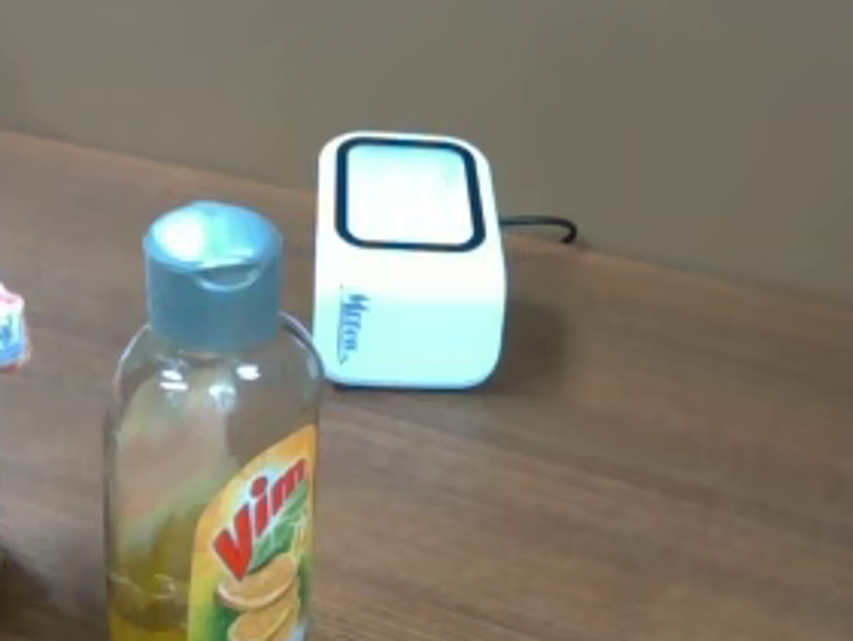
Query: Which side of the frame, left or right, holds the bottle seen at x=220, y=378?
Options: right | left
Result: left
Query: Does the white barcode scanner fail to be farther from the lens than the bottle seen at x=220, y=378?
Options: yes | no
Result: no
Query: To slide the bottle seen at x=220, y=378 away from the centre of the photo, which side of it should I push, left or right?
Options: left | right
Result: right
